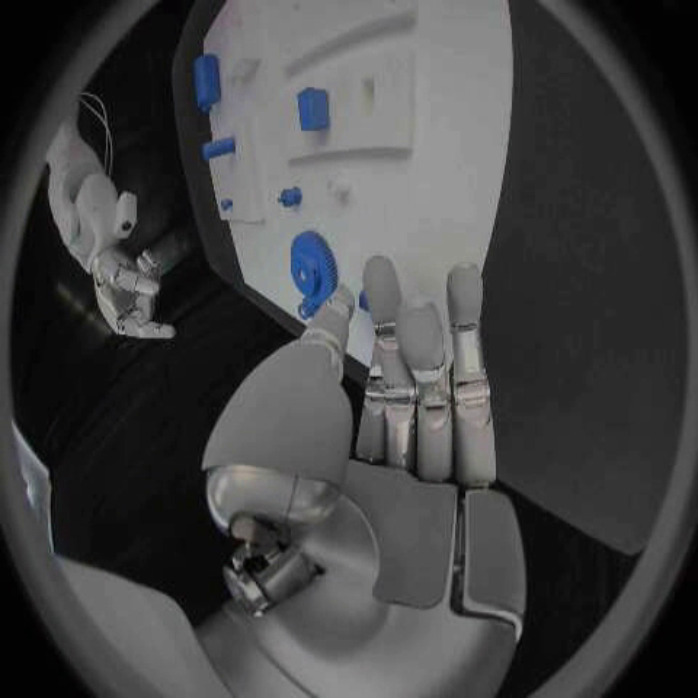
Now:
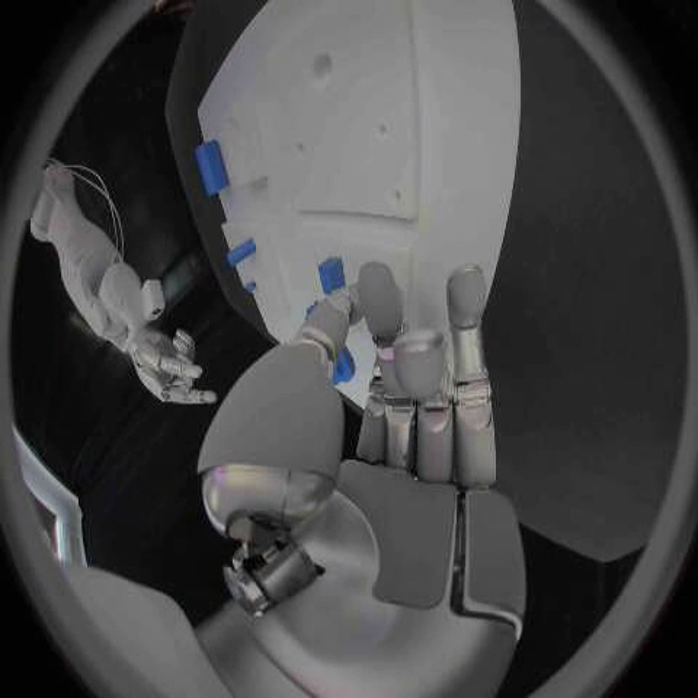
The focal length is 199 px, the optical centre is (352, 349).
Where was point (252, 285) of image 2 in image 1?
[228, 204]
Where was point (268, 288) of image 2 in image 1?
[246, 203]
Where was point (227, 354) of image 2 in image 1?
[207, 330]
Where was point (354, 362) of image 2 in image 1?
[335, 269]
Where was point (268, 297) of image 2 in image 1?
[245, 217]
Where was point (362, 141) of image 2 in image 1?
out of view
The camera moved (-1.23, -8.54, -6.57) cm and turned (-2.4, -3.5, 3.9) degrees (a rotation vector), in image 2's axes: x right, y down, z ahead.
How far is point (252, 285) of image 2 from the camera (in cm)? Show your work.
Same point in image 1: (228, 204)
Lens distortion: too large to triangulate
Estimated depth ≈ 30.1 cm
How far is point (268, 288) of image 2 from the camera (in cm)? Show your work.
Same point in image 1: (246, 203)
Lens distortion: too large to triangulate
Estimated depth ≈ 29.3 cm
